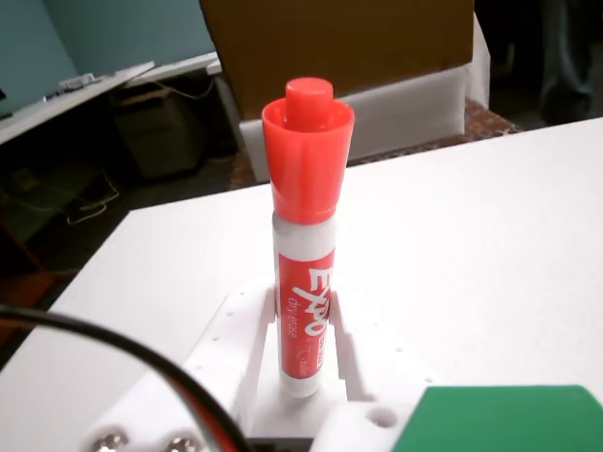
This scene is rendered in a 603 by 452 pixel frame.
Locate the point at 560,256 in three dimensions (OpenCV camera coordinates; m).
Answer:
(0.126, 0.015, 0.164)

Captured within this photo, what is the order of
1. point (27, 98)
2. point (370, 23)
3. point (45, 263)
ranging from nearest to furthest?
point (370, 23)
point (45, 263)
point (27, 98)

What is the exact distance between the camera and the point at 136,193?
2335mm

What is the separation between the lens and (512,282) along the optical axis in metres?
0.16

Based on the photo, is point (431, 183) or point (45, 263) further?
point (45, 263)

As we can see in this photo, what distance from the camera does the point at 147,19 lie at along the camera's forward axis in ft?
8.07

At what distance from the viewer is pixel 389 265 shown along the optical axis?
7.39 inches

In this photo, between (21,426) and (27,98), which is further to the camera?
(27,98)

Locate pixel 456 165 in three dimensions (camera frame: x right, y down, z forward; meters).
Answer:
(0.114, -0.044, 0.251)

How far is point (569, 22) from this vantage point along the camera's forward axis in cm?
115.5

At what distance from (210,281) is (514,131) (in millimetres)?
596

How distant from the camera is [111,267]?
25.0 cm

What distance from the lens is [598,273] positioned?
150 millimetres

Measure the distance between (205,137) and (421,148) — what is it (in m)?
2.33

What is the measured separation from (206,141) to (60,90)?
0.97 metres

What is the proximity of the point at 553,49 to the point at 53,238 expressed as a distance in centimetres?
267.4

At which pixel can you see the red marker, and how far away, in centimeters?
(303,278), 10.3 centimeters

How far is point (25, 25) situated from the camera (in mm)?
2200
